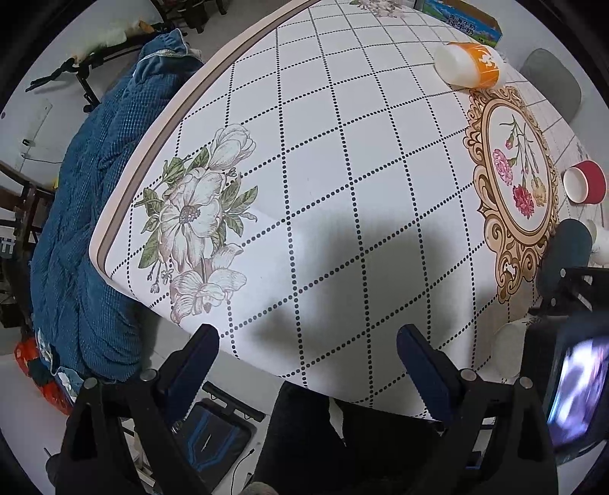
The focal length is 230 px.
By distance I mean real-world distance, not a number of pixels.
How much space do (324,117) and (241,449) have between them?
118.0 centimetres

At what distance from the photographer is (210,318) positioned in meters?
0.183

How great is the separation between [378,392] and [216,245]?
0.191 metres

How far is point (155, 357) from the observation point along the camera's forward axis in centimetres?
87.5

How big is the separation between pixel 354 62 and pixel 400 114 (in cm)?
9.6

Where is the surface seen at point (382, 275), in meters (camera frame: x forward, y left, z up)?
(0.184, -0.062, -0.014)

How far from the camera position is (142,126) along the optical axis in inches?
18.37

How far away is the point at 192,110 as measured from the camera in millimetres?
203

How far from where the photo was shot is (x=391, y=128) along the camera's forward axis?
0.196 m

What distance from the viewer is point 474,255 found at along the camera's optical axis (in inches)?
7.27

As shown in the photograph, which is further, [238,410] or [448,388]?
[238,410]

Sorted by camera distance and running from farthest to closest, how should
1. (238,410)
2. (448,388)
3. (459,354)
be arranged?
(238,410) → (459,354) → (448,388)

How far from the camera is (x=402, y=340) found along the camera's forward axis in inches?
4.14

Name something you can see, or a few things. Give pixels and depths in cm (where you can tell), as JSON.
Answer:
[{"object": "orange-and-white cup", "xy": [469, 63]}, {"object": "gold medallion", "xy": [521, 171]}, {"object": "blue quilt", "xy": [87, 213]}, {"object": "white tablecloth", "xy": [342, 160], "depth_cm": 19.4}, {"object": "red cup", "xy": [584, 181]}]

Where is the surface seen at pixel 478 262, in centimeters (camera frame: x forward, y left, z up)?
(18.4, -16.9, -0.4)

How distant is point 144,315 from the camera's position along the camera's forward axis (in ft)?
2.821

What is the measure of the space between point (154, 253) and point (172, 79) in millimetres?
665

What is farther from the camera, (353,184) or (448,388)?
(353,184)
